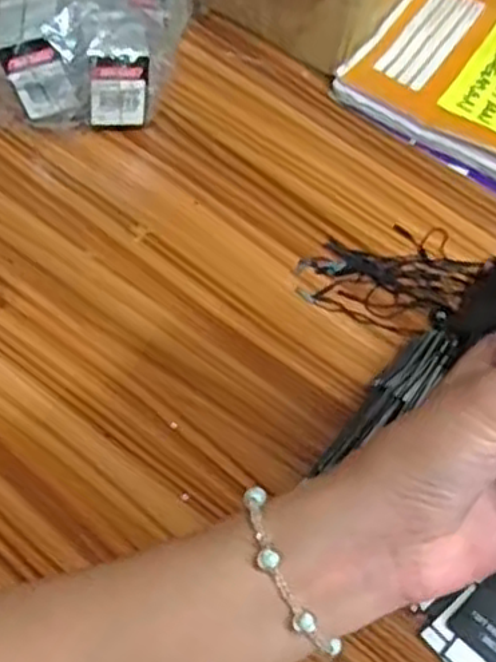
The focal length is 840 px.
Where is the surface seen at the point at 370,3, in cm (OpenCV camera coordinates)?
(8.4, -21.9, 62.3)

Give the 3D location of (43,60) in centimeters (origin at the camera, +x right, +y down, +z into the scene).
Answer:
(-12.6, -16.2, 55.4)

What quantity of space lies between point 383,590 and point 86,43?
0.408 m

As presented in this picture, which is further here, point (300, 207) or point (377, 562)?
point (300, 207)

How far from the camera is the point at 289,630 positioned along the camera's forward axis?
0.268m

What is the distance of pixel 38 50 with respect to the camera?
0.552 metres

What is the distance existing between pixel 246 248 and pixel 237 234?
0.013 meters

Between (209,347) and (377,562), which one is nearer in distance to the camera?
(377,562)

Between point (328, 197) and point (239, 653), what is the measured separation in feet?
1.230

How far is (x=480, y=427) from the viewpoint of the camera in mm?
243

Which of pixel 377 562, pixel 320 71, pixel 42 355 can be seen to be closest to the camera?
pixel 377 562

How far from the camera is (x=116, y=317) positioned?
1.702 feet

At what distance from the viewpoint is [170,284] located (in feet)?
1.758

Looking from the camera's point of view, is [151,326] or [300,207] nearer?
[151,326]

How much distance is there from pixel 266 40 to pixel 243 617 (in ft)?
1.615

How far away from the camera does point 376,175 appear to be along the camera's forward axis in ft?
1.954

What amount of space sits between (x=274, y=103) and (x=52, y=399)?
27.3 cm

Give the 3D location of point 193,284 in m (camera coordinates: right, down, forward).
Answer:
(-0.034, -0.027, 0.538)

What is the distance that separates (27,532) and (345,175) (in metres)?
0.318

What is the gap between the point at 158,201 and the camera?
578mm

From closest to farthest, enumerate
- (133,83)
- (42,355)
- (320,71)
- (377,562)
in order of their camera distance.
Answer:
1. (377,562)
2. (42,355)
3. (133,83)
4. (320,71)

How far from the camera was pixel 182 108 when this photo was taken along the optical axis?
619mm

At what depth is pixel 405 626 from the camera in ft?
1.374
